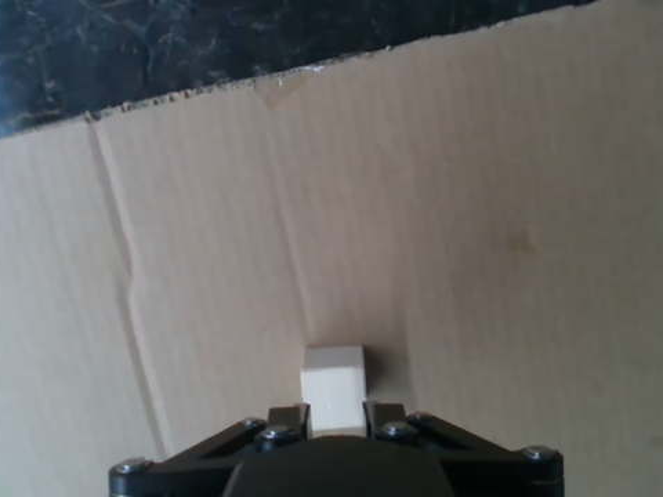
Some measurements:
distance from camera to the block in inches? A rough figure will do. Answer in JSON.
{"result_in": 12}
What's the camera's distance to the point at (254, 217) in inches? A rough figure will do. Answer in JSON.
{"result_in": 12}
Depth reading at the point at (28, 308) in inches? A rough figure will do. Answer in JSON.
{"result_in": 13}
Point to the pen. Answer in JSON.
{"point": null}
